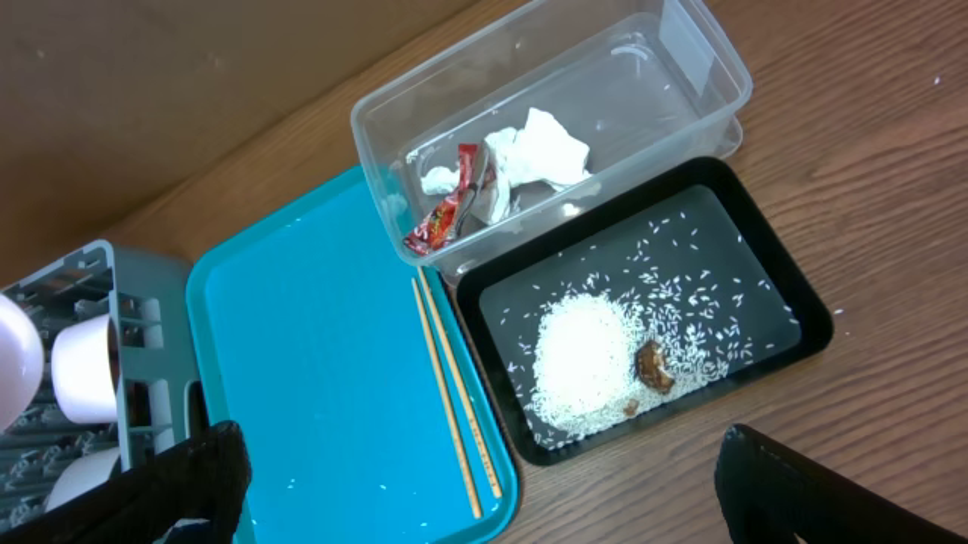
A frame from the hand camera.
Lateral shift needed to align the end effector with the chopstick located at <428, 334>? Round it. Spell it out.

left: five centimetres

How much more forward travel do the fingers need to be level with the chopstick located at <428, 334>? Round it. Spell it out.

thirty-six centimetres

